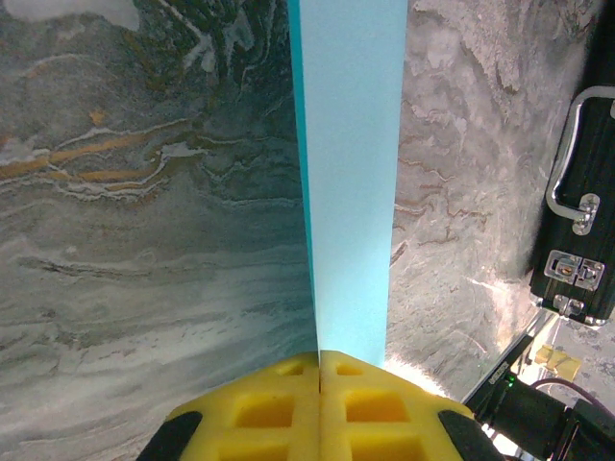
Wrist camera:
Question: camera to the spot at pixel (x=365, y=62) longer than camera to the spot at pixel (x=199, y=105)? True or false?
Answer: True.

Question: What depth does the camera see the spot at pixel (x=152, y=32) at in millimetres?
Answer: The camera is 78 mm from the spot at pixel (x=152, y=32).

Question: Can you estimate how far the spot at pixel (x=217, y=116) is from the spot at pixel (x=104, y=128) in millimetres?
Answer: Approximately 27 mm.

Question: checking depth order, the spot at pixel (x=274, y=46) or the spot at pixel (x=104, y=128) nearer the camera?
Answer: The spot at pixel (x=104, y=128) is the nearer one.

